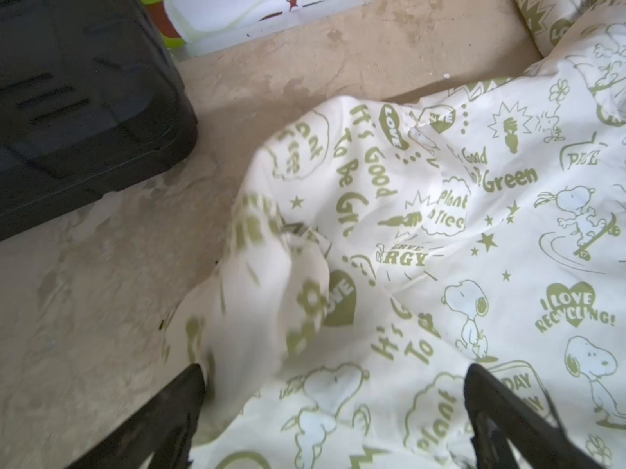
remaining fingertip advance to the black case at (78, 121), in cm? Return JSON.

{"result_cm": 9.4}

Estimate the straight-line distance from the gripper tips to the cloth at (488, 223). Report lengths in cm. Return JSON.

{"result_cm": 16.7}

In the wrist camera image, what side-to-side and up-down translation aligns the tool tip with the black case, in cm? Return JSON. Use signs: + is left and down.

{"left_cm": 14.2, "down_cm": -7.3}

